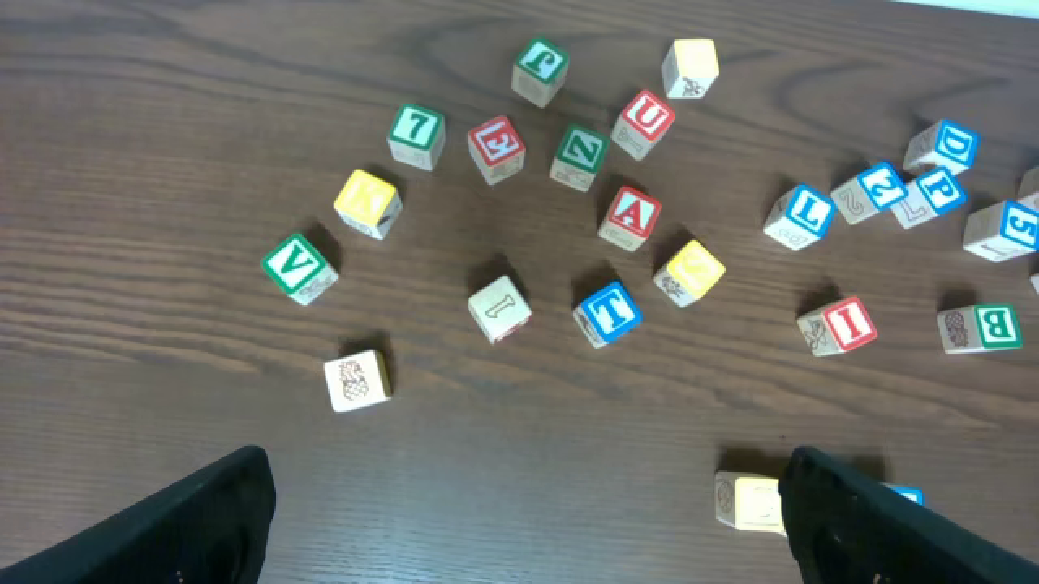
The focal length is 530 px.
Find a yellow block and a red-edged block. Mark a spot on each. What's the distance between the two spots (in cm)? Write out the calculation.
Yellow block: pixel (366, 195), depth ≈ 33.8 cm
Red-edged block: pixel (640, 128), depth ≈ 36.4 cm
Gap in the image plane ≈ 18.9 cm
Depth gap = 36.4 - 33.8 = 2.6 cm
Distance = √(gap in the image plane² + depth gap²) = √(18.9² + 2.6²) = 19.1 cm
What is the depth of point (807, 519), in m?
0.09
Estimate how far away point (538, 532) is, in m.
0.33
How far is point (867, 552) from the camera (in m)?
0.07
